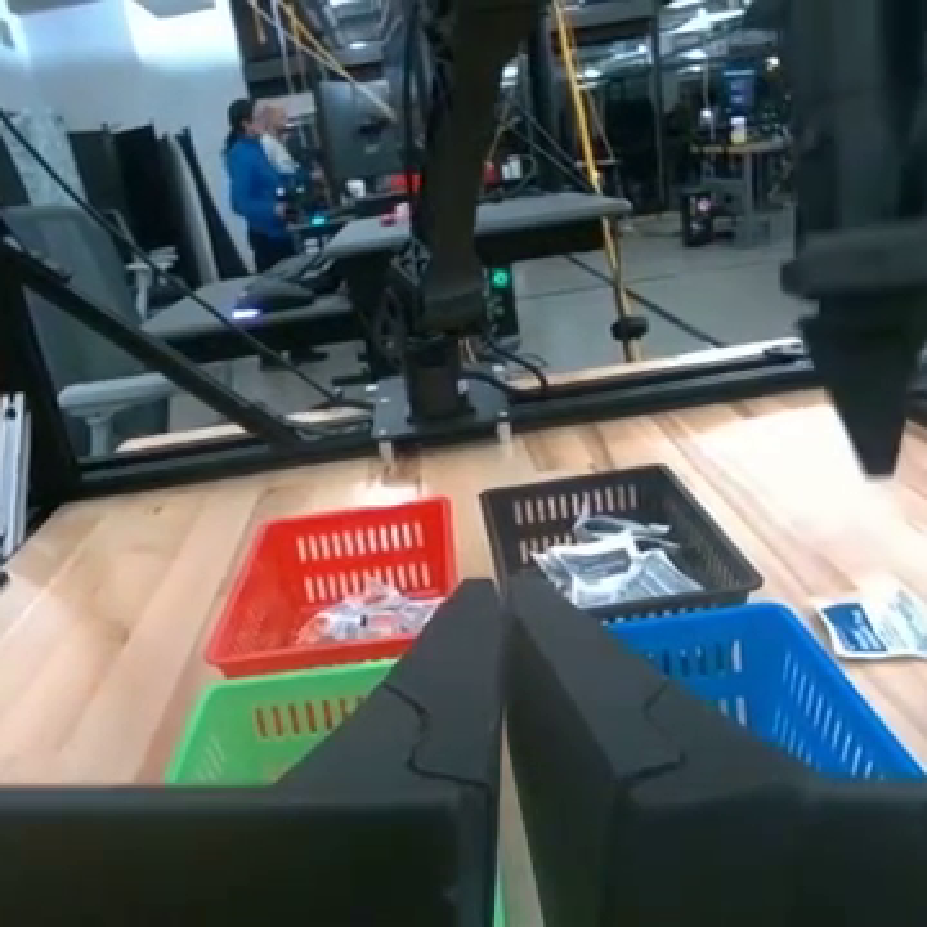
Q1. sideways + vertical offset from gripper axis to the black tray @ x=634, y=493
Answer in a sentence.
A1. Aligning the claw with the black tray @ x=634, y=493 in the gripper frame takes 11.0 centimeters to the right and 13.1 centimeters down.

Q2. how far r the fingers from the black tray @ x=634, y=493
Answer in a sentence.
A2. Right now, the black tray @ x=634, y=493 is 39.7 centimeters from the gripper tips.

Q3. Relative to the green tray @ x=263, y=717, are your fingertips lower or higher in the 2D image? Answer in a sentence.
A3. In the 2D image, the fingertips appear higher than the green tray @ x=263, y=717.

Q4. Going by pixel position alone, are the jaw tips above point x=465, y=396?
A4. No.

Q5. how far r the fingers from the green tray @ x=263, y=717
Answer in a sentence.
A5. Right now, the green tray @ x=263, y=717 is 25.7 centimeters from the gripper tips.

